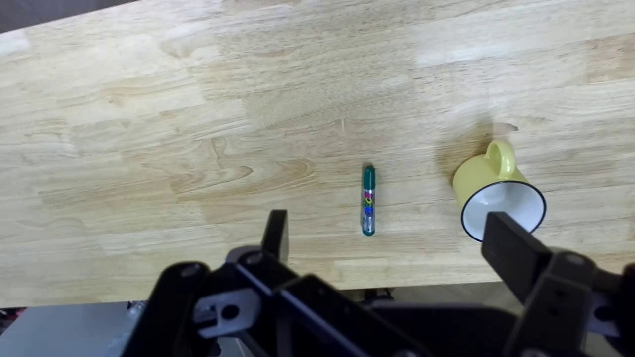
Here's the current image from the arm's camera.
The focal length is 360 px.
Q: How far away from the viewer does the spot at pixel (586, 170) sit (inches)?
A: about 19.3 inches
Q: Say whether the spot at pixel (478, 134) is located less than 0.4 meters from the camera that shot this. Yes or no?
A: no
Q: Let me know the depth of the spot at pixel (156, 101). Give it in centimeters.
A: about 51.3 centimeters
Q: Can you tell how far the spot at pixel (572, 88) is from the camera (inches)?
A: about 17.3 inches
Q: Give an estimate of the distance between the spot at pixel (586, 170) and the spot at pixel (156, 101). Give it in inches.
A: about 23.6 inches
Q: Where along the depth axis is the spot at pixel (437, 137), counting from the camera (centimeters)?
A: about 49.1 centimeters
